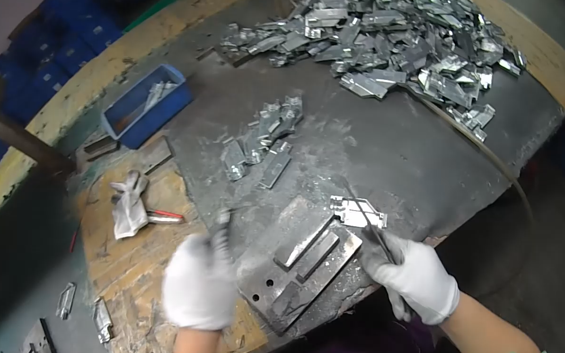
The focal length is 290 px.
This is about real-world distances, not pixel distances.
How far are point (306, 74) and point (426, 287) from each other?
47.5cm

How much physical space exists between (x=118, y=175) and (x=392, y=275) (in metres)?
0.573

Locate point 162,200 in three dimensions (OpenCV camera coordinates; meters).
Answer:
(-0.225, 0.040, 0.514)

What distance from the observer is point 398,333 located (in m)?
0.407

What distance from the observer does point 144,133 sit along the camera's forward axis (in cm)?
59.3

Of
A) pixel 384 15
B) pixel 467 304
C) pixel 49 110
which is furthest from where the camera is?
pixel 49 110

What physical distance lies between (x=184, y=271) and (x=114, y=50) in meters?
0.997

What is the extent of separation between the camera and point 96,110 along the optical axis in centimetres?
74.7

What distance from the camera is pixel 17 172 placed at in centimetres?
75.4

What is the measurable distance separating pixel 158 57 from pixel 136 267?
1.990ft

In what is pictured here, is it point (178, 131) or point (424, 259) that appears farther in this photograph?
point (178, 131)

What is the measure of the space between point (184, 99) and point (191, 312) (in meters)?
0.489

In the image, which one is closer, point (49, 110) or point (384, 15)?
point (384, 15)

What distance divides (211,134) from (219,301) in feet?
1.213

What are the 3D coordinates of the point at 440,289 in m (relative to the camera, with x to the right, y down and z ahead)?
(0.169, 0.109, 0.255)

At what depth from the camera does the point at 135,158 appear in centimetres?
58.4

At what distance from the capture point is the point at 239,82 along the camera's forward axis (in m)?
0.623

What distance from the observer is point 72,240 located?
0.533 meters

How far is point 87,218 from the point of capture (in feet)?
1.807

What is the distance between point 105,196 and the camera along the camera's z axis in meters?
0.565

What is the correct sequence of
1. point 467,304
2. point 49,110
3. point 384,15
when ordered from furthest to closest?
point 49,110
point 384,15
point 467,304

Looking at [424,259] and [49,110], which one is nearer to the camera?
[424,259]

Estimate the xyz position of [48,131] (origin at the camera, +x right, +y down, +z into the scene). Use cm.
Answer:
(-80.5, -20.5, 77.8)
